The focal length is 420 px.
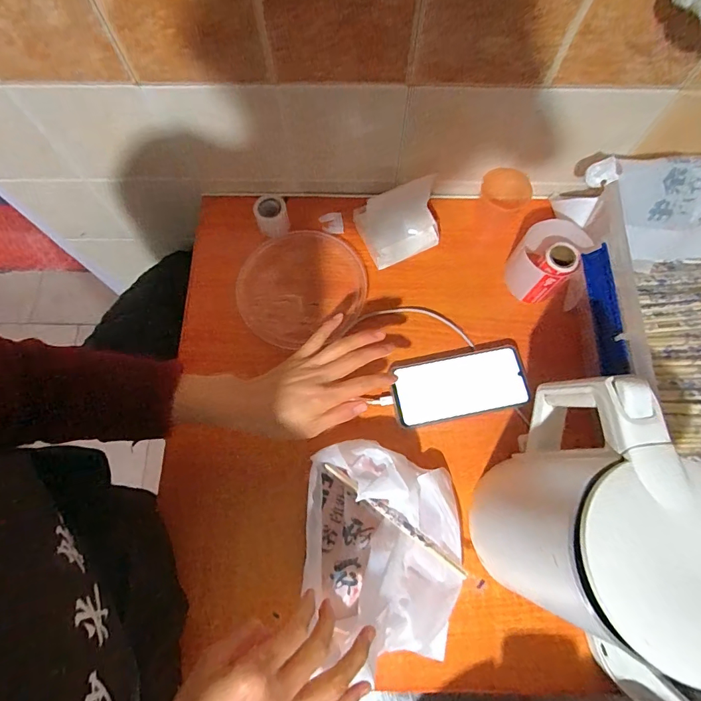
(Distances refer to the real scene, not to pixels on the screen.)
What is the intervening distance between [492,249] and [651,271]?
0.207 meters

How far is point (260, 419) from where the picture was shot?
1.351 ft

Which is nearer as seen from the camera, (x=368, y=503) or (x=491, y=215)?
(x=368, y=503)

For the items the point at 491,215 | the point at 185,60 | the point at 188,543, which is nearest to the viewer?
the point at 185,60

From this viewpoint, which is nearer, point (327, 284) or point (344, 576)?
point (344, 576)

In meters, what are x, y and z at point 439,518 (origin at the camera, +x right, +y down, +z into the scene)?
(0.098, 0.185, 0.463)

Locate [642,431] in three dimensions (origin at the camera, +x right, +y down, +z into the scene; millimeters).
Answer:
(201, 55, 288)

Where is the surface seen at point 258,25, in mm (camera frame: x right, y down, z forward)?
(-89, -315, 404)

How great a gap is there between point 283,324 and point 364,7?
13.91 inches

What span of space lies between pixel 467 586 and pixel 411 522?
95 mm

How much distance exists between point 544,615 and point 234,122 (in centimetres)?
67.4

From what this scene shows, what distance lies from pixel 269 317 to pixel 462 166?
345mm

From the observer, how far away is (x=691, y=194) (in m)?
0.485

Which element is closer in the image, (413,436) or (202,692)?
(202,692)

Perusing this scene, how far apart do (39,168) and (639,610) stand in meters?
0.796

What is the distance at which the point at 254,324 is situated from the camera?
57.4 cm

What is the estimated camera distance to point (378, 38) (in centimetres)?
41.1

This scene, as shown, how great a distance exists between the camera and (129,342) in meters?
0.708

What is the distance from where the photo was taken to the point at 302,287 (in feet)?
1.931

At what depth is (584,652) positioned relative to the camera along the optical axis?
1.482 ft

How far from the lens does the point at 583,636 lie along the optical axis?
1.493 ft

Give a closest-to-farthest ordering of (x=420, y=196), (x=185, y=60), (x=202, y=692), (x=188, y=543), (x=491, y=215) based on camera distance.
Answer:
1. (x=202, y=692)
2. (x=185, y=60)
3. (x=188, y=543)
4. (x=420, y=196)
5. (x=491, y=215)

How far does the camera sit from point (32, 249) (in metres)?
1.651
